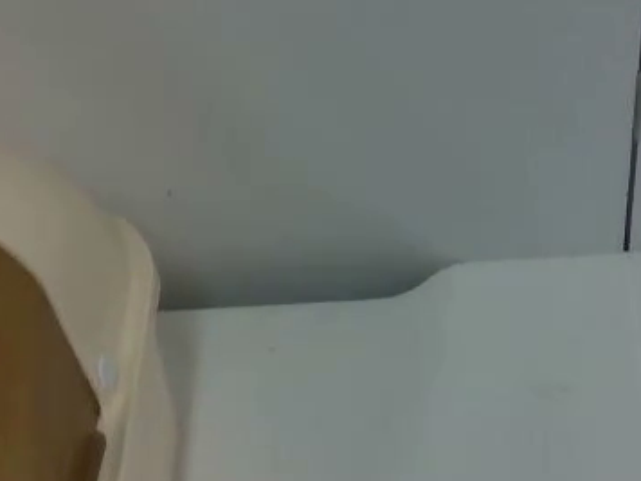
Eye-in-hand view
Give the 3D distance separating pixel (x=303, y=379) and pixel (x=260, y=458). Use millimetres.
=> Measured in 3D, the distance from pixel (x=303, y=379) to pixel (x=260, y=458) is 63 mm.
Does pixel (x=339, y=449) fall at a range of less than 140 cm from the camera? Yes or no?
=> yes
